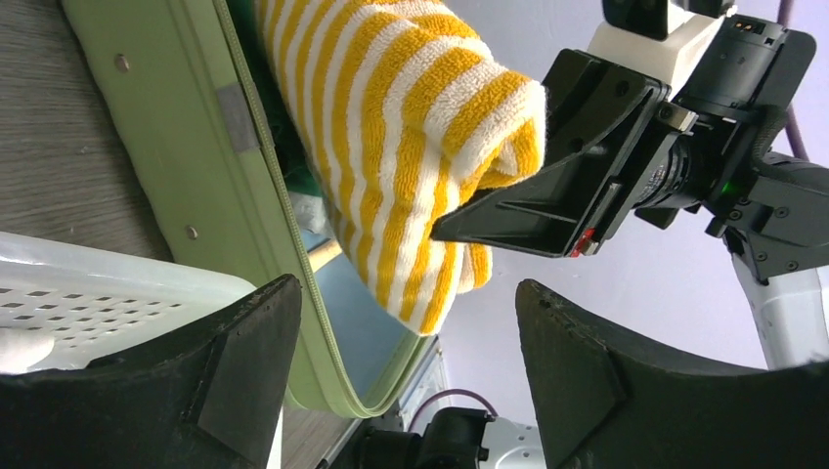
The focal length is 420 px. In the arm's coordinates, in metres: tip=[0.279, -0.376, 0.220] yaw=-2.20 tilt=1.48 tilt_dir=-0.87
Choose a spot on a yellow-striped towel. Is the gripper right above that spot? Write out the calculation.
Yellow-striped towel: pixel (418, 117)
Where the gripper would land: (158, 319)
Offset right in the picture ≈ -0.018 m (measured in the arm's xy plane; from this camera angle, the point appears right of the landing spot)
Offset up in the picture ≈ 0.057 m
Picture right, in the arm's axes = (cos(yaw), sin(yaw)) = (cos(-2.20), sin(-2.20)) = (-0.589, -0.808)
Picture up, in the arm's axes = (-sin(yaw), cos(yaw)) = (0.808, -0.589)
Move = offset right × picture right + offset up × picture up = -0.018 × (-0.589, -0.808) + 0.057 × (0.808, -0.589) = (0.057, -0.019) m
New position = tip + move = (0.279, -0.376) + (0.057, -0.019) = (0.336, -0.395) m
Length of the move = √(0.057² + (-0.019)²) = 0.060 m
Lined up (within 0.02 m)? 0.060 ≥ 0.02, so no
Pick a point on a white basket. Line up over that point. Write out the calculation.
White basket: pixel (102, 298)
Where the gripper would land: (158, 319)
Offset right in the picture ≈ -0.034 m
Offset up in the picture ≈ -0.001 m
Picture right, in the arm's axes = (cos(yaw), sin(yaw)) = (cos(-2.20), sin(-2.20)) = (-0.589, -0.808)
Picture up, in the arm's axes = (-sin(yaw), cos(yaw)) = (0.808, -0.589)
Move = offset right × picture right + offset up × picture up = -0.034 × (-0.589, -0.808) + (-0.001) × (0.808, -0.589) = (0.019, 0.028) m
New position = tip + move = (0.279, -0.376) + (0.019, 0.028) = (0.298, -0.348) m
Length of the move = √(0.019² + 0.028²) = 0.034 m
Already lined up (within 0.02 m)? 0.034 ≥ 0.02, so no
